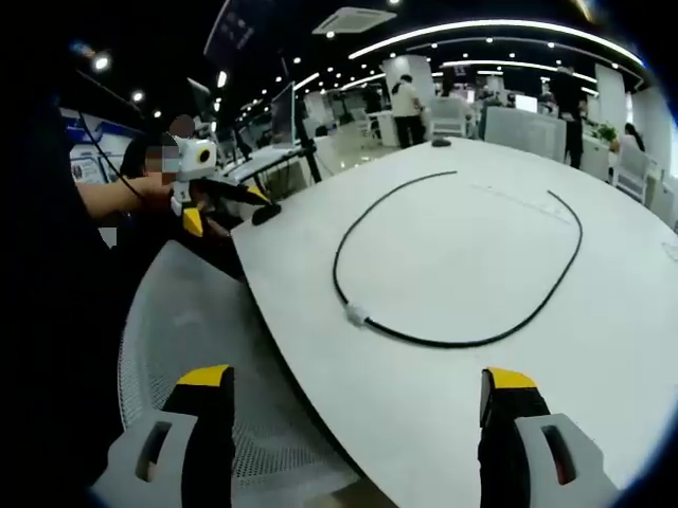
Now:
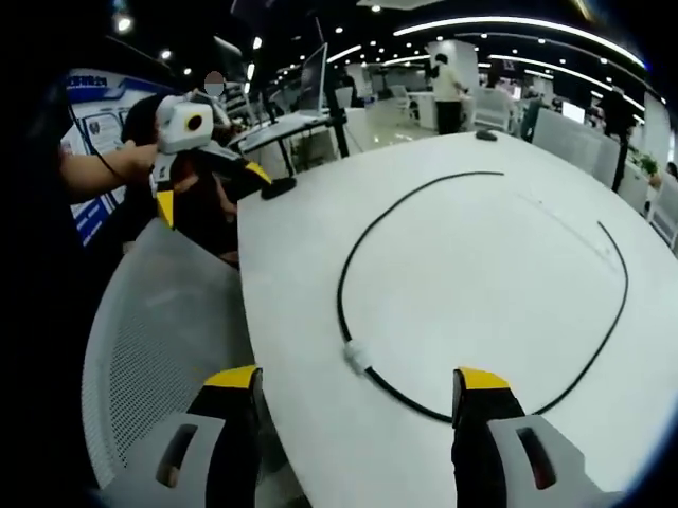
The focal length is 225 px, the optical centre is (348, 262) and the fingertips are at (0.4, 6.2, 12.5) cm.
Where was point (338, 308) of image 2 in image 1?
[335, 288]
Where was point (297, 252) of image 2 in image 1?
[293, 258]
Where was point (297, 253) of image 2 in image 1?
[293, 258]
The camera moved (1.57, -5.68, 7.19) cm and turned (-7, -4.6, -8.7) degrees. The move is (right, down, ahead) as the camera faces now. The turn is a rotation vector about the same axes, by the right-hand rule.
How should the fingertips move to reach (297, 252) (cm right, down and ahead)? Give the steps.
In image 1: (293, 258)
Lens distortion: small
Without the rotation = (293, 258) rotated by (7, 4.6, 8.7) degrees = (315, 224)
Parallax in y = 224 - 252 = -28 px
Pixels from centre = 224 - 262 = -38 px
Depth = (focal length × move down - pixels from centre × move ahead) / parallax = (225 × (-5.68) - (-38) × 7.19) / (-28) = (-1278 - (-273.22)) / (-28) = -1004.78 / (-28) = 35.9 cm
Right of the camera ≈ -8.5 cm
Down from the camera ≈ -1.6 cm
Offset = (right, down, depth) - fingertips = (-8.5, -1.6, 35.9) - (0.4, 6.2, 12.5) = (-8.9, -7.8, 23.4) cm
If I closed now, would that point be between the fingertips? no
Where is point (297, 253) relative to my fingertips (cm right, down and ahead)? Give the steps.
In image 1: (293, 258)
Lens distortion: small
Without the rotation = (293, 258) rotated by (7, 4.6, 8.7) degrees = (315, 224)
Parallax in y = 224 - 253 = -29 px
Pixels from centre = 224 - 262 = -38 px
Depth = (focal length × move down - pixels from centre × move ahead) / parallax = (225 × (-5.68) - (-38) × 7.19) / (-29) = (-1278 - (-273.22)) / (-29) = -1004.78 / (-29) = 34.6 cm
Right of the camera ≈ -8.2 cm
Down from the camera ≈ -1.4 cm
Offset = (right, down, depth) - fingertips = (-8.2, -1.4, 34.6) - (0.4, 6.2, 12.5) = (-8.6, -7.6, 22.1) cm
If I closed now, would that point be between the fingertips? no
